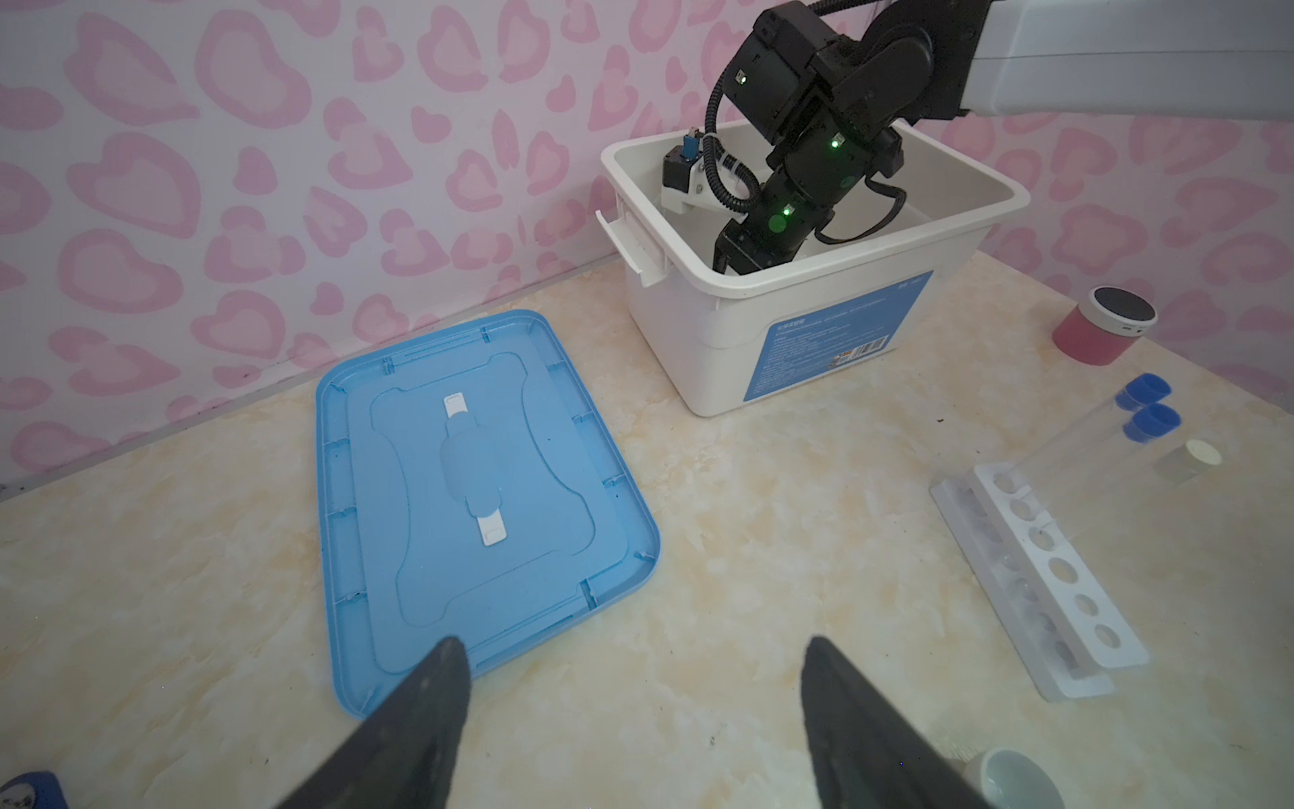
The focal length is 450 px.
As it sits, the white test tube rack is 51 mm tall.
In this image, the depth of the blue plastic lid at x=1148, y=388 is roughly 262 mm.
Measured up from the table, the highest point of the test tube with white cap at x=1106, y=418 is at 167 mm.
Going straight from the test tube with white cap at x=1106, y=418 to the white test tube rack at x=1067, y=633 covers 134 mm.
